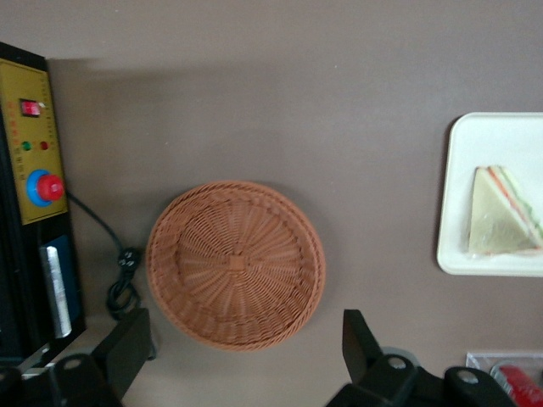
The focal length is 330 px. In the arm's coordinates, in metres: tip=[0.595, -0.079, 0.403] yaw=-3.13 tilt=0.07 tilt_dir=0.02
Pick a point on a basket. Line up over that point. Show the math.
Basket: at (236, 267)
Going straight down, the gripper lands at: (280, 204)
Gap right in the image ≈ -0.080 m
Gap up in the image ≈ -0.119 m
Image right, in the arm's axes = (cos(yaw), sin(yaw)) = (cos(-3.13), sin(-3.13)) = (-1.000, -0.012)
Image up, in the arm's axes = (-sin(yaw), cos(yaw)) = (0.012, -1.000)
Move = gap right × image right + gap up × image up = -0.080 × (-1.000, -0.012) + (-0.119) × (0.012, -1.000) = (0.079, 0.120) m
Target = tip + move = (0.595, -0.079) + (0.079, 0.120) = (0.674, 0.041) m
Distance to move = √(0.079² + 0.120²) = 0.144 m
Lined up before the move (within 0.02 m)? 0.144 ≥ 0.02, so no
